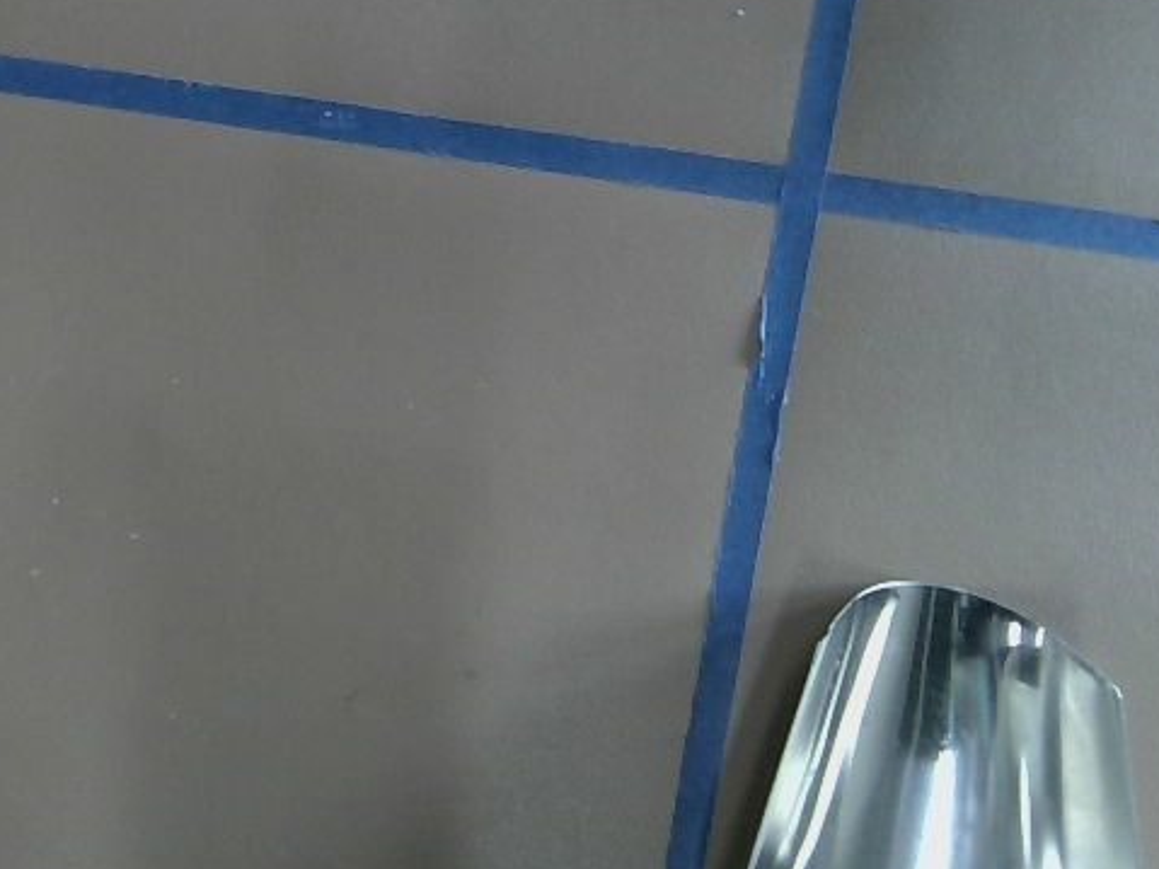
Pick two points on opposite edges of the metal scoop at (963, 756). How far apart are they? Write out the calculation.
True size ≈ 8.3 cm
Opposite edges: (780, 756), (1128, 756)
Size in pixels = 1128 - 780 = 348 px
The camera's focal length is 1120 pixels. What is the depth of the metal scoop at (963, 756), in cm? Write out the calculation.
Distance from the camera = focal length × true size / size in pixels = 1120 × 8.3 / 348 = 26.7 cm
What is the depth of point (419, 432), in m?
0.292
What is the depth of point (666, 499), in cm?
28.7
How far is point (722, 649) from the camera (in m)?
0.287
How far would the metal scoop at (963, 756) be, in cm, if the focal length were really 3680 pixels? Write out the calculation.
Distance from the camera = focal length × true size / size in pixels = 3680 × 8.3 / 348 = 87.8 cm
